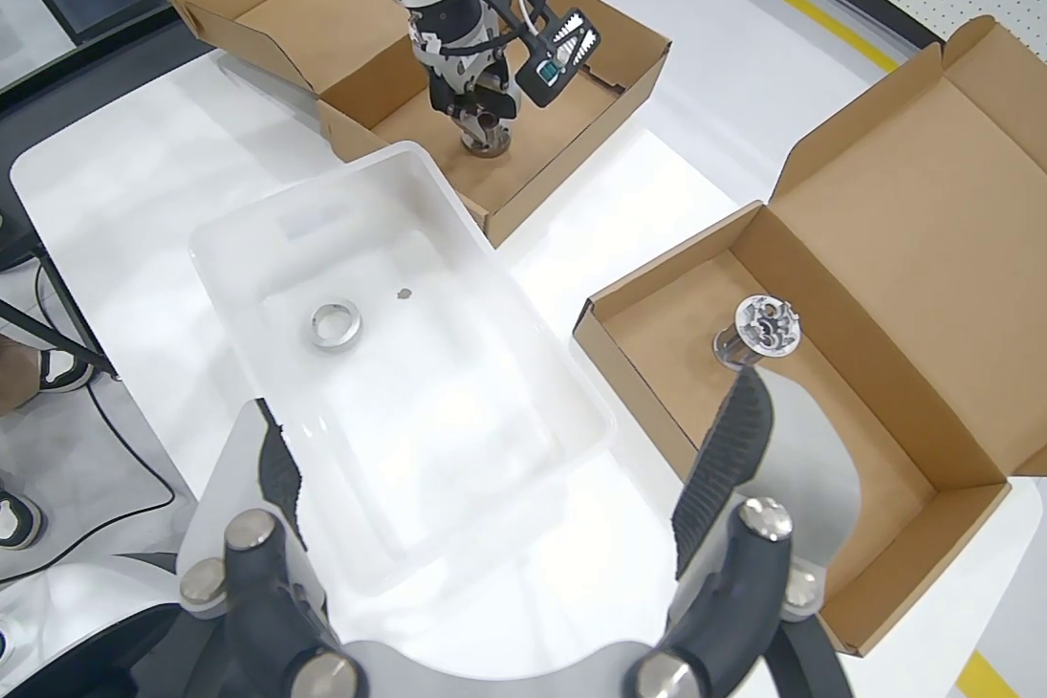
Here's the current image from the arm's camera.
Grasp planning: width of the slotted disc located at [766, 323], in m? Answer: I'd put it at 0.053 meters.
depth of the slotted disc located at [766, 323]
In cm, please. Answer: Looks like 39.2 centimeters.
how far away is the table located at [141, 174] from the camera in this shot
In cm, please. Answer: 46.0 centimeters or so.
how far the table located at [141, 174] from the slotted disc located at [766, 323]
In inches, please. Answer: Somewhere around 25.1 inches.
